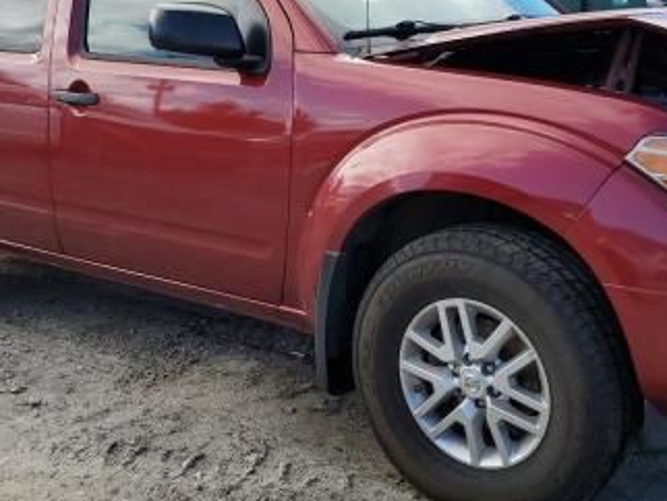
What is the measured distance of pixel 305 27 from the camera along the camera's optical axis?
3242 mm

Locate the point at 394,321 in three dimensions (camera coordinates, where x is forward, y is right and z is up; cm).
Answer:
(300, 18, -21)

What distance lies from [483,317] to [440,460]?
0.45 metres

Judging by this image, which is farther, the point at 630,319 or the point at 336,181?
the point at 336,181

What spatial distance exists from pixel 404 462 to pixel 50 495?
1.09 meters

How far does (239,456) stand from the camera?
11.3 feet

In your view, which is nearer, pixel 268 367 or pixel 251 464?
pixel 251 464

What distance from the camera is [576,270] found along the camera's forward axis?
9.01 feet

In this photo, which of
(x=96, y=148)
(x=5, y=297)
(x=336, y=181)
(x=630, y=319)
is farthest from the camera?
(x=5, y=297)

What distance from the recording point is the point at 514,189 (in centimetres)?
274

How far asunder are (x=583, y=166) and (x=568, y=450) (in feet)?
2.45

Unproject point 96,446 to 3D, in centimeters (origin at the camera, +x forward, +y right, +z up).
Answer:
(353, -80, -66)

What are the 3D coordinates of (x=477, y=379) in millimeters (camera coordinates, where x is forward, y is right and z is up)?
(2882, 399, -357)

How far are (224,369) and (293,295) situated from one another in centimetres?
91

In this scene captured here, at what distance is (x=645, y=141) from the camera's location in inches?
103

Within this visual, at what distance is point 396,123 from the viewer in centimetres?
300

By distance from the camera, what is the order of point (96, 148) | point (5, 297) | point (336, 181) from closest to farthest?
point (336, 181), point (96, 148), point (5, 297)

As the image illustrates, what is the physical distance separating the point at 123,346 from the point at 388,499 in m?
1.71

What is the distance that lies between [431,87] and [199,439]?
1.47 m

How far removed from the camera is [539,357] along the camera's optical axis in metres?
2.75

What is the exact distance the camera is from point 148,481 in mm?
3280

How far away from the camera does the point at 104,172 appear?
3.76 meters

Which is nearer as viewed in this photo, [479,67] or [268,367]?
[479,67]
